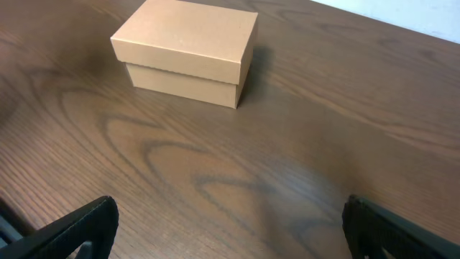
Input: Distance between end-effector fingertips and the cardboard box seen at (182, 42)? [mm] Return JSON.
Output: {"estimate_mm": 290}
